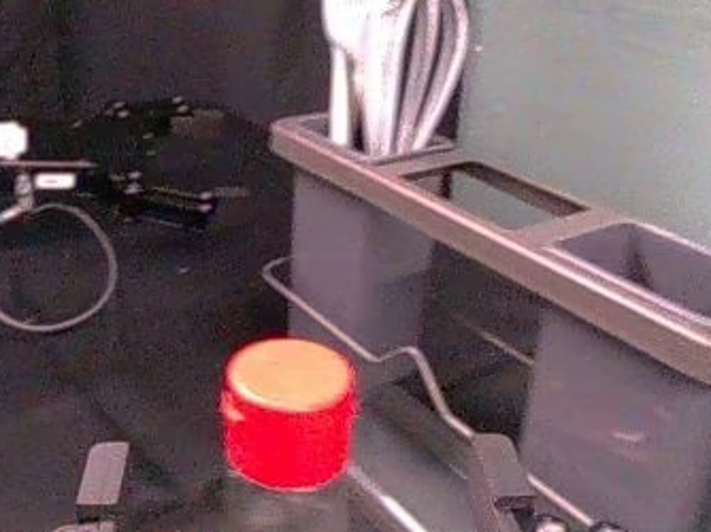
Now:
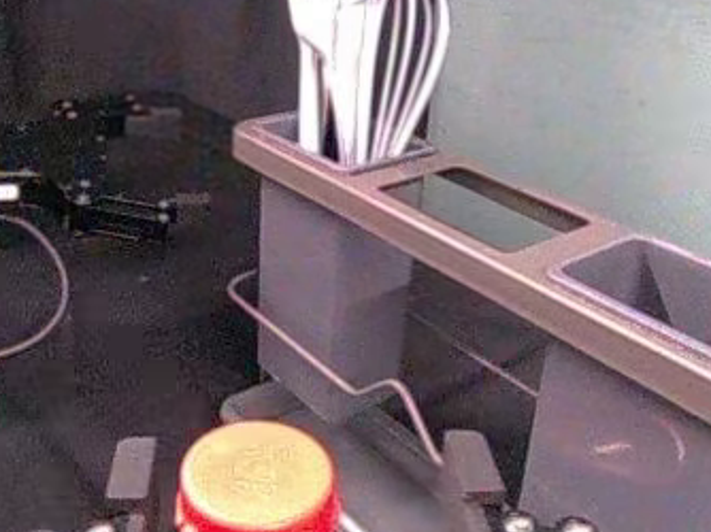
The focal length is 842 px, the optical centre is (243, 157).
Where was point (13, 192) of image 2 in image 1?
[69, 181]
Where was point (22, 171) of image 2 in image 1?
[78, 162]
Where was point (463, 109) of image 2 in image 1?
[492, 124]
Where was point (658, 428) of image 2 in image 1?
[636, 381]
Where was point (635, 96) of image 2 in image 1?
[659, 114]
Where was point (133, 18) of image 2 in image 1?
[177, 28]
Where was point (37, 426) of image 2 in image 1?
[87, 391]
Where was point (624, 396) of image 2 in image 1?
[607, 353]
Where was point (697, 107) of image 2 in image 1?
out of view
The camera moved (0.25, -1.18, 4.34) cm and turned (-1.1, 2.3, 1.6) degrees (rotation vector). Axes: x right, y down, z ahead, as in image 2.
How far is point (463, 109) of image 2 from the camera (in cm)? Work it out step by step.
In image 1: (492, 124)
Lens distortion: small
Without the rotation = (492, 124) rotated by (1.1, -2.3, -1.6) degrees = (455, 102)
Parallax in x = 455 − 463 = -8 px, too small to triangulate
Depth ≈ 99.5 cm
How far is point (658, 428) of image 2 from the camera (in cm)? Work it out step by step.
In image 1: (636, 381)
Lens distortion: small
Without the rotation = (636, 381) rotated by (1.1, -2.3, -1.6) degrees = (600, 350)
Parallax in y = 350 − 428 = -78 px
Pixels from centre = 350 − 157 = 193 px
Depth = (focal length × move down − pixels from centre × move ahead) ÷ parallax = (842 × (-1.18) − 193 × 4.34) ÷ (-78) = (-993.56 − 837.62) ÷ (-78) = -1831.18 ÷ (-78) = 23.5 cm
